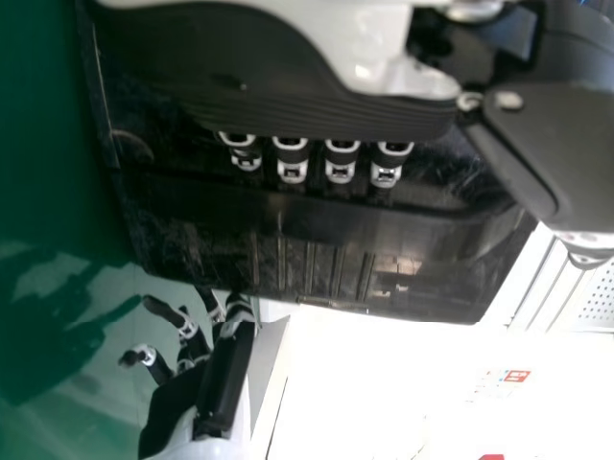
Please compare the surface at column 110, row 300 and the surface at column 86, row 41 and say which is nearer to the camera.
The surface at column 86, row 41
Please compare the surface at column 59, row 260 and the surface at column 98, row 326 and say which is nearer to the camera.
The surface at column 59, row 260
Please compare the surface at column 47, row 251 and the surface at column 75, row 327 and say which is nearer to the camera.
The surface at column 47, row 251
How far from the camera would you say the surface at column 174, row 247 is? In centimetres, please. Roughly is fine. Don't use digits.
Twenty-two centimetres
